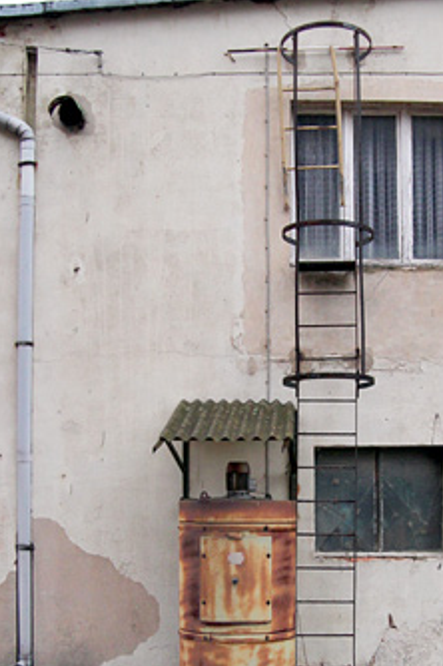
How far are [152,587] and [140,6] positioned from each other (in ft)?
16.0

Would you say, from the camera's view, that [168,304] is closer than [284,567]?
No

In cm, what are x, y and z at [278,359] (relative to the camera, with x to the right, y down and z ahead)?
(47, 23, 774)

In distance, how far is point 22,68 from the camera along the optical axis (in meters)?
8.48

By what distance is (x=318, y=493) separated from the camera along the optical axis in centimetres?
758

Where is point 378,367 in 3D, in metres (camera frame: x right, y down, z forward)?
(1.30, 0.29, 7.64)

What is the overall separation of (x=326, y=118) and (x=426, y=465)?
3114 mm

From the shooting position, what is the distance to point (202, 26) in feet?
27.3

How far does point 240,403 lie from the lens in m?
7.38

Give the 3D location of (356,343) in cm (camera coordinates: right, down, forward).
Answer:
(112, 9, 766)

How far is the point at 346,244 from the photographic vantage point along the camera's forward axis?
26.5ft

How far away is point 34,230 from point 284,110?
234 centimetres

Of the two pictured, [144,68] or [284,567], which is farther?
[144,68]

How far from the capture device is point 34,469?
7810 millimetres

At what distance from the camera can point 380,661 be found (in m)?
7.18

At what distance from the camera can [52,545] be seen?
7.66 meters

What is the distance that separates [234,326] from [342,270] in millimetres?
1014

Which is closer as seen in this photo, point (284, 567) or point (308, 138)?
point (284, 567)

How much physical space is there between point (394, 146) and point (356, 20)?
3.52 feet

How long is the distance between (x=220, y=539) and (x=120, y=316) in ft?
7.42

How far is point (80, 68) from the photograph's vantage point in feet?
27.6
